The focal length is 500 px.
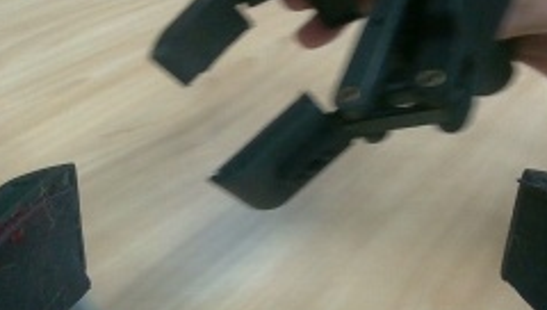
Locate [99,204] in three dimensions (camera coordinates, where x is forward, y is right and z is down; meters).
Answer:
(0.286, -0.103, 0.029)

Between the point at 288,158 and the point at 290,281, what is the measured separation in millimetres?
141

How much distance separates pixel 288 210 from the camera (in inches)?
12.01

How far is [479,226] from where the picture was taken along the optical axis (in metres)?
0.320

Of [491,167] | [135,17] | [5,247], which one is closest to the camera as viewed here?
[5,247]

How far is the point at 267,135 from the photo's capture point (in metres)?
0.148

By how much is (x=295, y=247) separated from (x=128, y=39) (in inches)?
8.94

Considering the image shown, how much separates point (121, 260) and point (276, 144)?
15.7cm

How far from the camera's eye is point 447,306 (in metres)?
0.276

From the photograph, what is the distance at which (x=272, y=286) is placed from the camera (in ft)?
0.878

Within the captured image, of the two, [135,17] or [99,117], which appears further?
[135,17]

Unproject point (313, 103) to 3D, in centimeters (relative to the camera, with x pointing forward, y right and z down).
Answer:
(14.7, 1.1, -1.5)

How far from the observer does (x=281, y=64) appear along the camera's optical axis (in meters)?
0.408

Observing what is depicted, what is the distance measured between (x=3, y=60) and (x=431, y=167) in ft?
1.059

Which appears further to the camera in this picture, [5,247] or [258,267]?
[258,267]

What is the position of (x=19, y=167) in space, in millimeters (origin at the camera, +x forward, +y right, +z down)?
(295, -156, 8)

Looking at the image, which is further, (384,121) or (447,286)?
(447,286)

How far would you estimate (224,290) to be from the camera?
26.1cm

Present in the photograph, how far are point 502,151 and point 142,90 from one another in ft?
0.885

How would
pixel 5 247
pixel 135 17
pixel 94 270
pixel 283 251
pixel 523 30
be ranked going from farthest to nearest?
pixel 135 17, pixel 283 251, pixel 94 270, pixel 523 30, pixel 5 247

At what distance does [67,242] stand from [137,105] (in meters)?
0.275

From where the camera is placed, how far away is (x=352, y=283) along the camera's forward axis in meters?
0.276

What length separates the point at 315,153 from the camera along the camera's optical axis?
0.153 m
